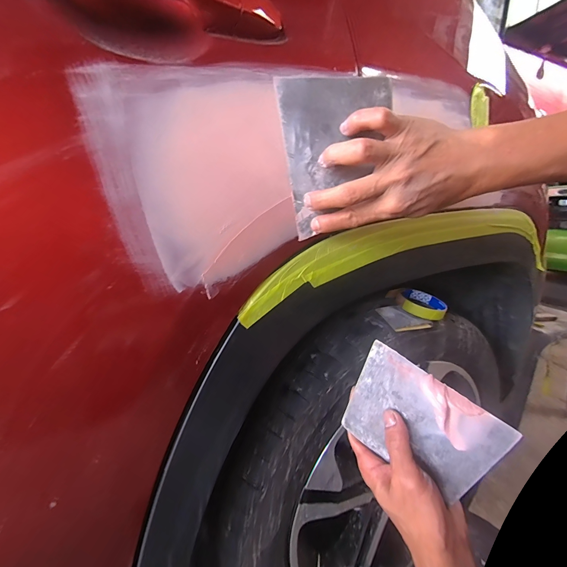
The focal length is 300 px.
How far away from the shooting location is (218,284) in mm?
293

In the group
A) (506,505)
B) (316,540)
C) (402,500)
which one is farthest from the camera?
(506,505)

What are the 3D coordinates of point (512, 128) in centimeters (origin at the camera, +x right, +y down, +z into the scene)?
(19.5, -13.2, 26.0)

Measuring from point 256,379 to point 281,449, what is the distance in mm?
100

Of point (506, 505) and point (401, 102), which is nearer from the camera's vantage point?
point (401, 102)

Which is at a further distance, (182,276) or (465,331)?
(465,331)

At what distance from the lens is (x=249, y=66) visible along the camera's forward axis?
0.290 metres

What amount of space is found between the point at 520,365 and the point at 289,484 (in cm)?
104.5

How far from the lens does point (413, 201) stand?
0.271 meters

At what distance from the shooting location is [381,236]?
1.234 feet

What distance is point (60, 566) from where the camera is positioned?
375 mm

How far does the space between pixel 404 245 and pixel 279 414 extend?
0.290 meters

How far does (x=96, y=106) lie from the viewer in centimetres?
23.0

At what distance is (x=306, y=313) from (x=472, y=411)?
27.4cm

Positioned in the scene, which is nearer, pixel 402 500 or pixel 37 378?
pixel 402 500

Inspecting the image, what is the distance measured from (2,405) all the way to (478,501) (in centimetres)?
135.0

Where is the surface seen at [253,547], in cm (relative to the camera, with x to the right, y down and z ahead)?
(-4.2, 37.1, 42.9)

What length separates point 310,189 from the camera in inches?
12.05

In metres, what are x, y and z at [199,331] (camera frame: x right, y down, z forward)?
(-0.180, 0.103, 0.650)

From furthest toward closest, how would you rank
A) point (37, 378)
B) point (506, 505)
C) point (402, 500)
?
1. point (506, 505)
2. point (37, 378)
3. point (402, 500)

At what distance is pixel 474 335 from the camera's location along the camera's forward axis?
60.8 cm

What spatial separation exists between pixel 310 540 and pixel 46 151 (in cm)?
69.4

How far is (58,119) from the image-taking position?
220 millimetres
